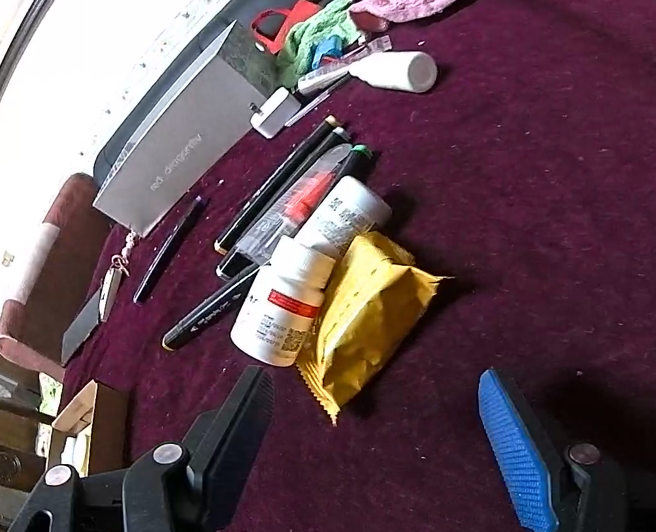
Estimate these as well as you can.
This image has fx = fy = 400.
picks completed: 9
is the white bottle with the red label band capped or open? It's capped.
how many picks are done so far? 9 picks
Point (110, 423) vs the green cloth located at (323, 27): is the first one nearer the camera? yes
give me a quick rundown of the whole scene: A dark maroon cloth covers the surface, with a cluster of markers, white bottles and a crinkled gold packet near the middle. A grey box, some cloths and other small items sit toward the top, and a small open cardboard box is at the lower left. Two black gripper fingers, one with a blue pad showing, come in from the bottom.
Tell me by how much the yellow packet located at (372, 311) is farther from the camera than point (156, 477). Give it in centimetres. Round it. Tell me briefly. About 10 cm further away.
Range to the white bottle located at (279, 311), in centimetres? Round it. Answer in a sentence. That's 17 cm.
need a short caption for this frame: A gripper reaches over a dark maroon cloth scattered with pens, white bottles and a shiny gold packet.
